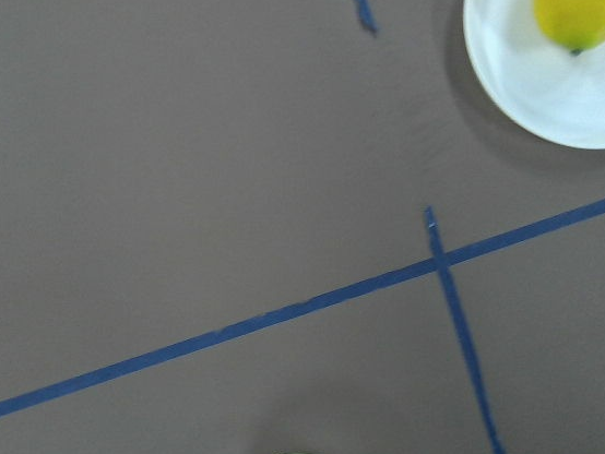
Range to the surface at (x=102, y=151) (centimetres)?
It's roughly 35.3 centimetres from the lens.
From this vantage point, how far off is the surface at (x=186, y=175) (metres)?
Maybe 0.356 metres.
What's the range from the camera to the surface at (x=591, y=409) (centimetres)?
It's about 36.6 centimetres away.
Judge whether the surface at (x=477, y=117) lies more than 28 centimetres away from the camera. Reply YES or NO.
YES
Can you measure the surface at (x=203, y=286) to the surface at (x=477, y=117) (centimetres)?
It comes to 22.8 centimetres.
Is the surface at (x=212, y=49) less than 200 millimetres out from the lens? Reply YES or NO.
NO
